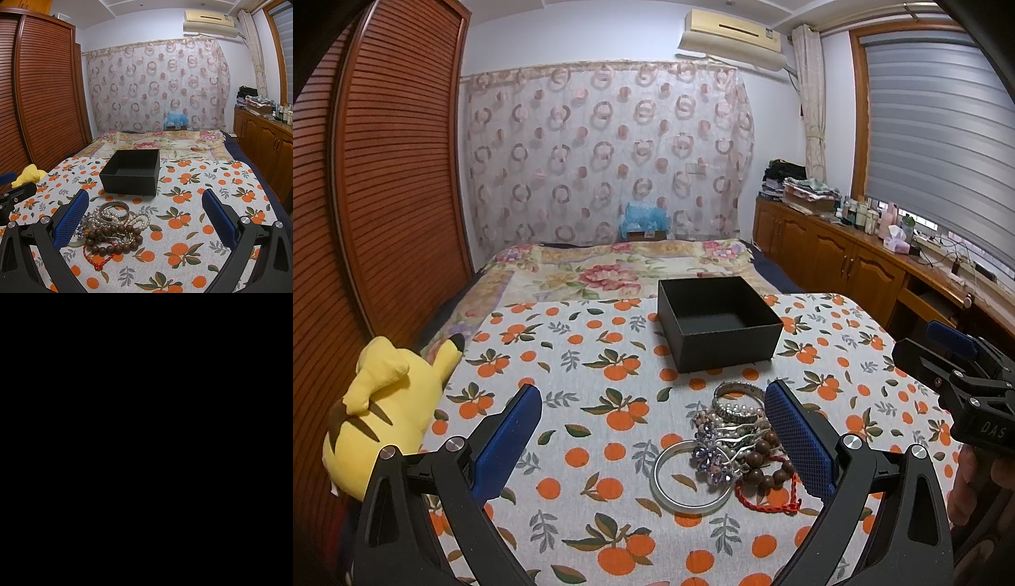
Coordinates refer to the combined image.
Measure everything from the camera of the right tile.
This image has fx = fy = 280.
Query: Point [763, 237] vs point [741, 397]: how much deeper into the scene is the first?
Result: Approximately 1.93 m.
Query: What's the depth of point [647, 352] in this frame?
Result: Maybe 0.35 m.
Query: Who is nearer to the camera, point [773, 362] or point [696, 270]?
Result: Point [773, 362] is closer.
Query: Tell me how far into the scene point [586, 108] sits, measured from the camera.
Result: 1.63 m.
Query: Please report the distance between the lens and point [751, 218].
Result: 2.28 m, roughly.
